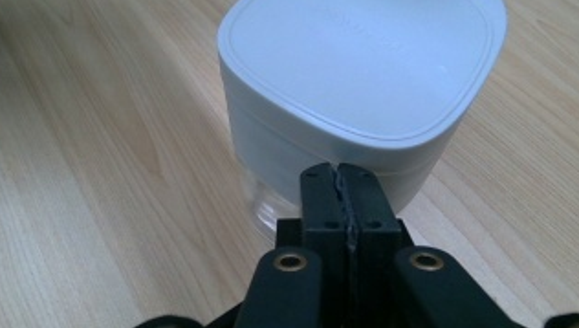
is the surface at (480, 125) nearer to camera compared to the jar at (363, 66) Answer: no
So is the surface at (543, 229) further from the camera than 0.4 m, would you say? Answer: no
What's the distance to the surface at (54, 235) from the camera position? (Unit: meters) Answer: 0.203
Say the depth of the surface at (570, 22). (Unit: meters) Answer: 0.300
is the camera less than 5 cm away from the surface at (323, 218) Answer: no
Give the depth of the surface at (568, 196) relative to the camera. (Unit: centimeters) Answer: 22.1
